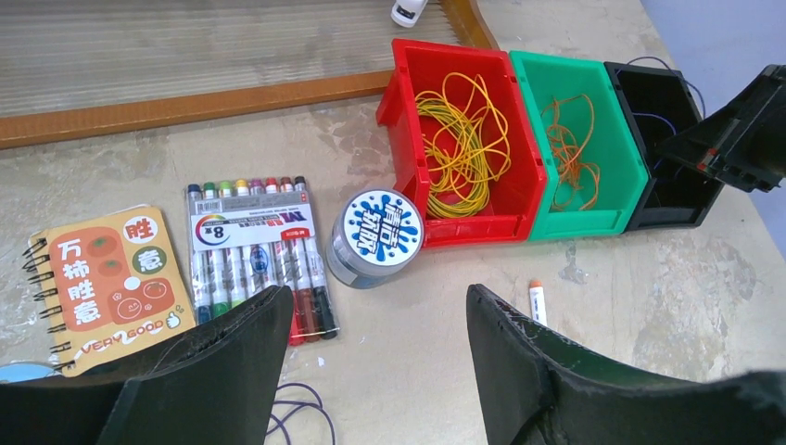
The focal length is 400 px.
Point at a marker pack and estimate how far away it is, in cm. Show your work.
Pixel: (255, 250)
Endpoints: (191, 271), (320, 256)
Size in the image = √((320 - 191)² + (271 - 256)²) = 130 px
Actual size ≈ 9.7 cm
Depth = focal length × actual size / size in the image = 400 × 9.7 / 130 = 29.8 cm
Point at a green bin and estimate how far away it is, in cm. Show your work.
Pixel: (555, 78)
Endpoints: (573, 60), (591, 236)
Size in the image = √((591 - 573)² + (236 - 60)²) = 177 px
Actual size ≈ 18.2 cm
Depth = focal length × actual size / size in the image = 400 × 18.2 / 177 = 41.1 cm
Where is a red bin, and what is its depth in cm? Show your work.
Pixel: (426, 60)
Endpoints: (435, 43), (486, 242)
Size in the image = √((486 - 435)² + (242 - 43)²) = 205 px
Actual size ≈ 18.4 cm
Depth = focal length × actual size / size in the image = 400 × 18.4 / 205 = 35.9 cm
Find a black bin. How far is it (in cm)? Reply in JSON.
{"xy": [653, 95], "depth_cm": 48.5}
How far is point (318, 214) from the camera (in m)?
0.353
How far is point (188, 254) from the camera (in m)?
0.306
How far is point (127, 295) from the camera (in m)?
0.277
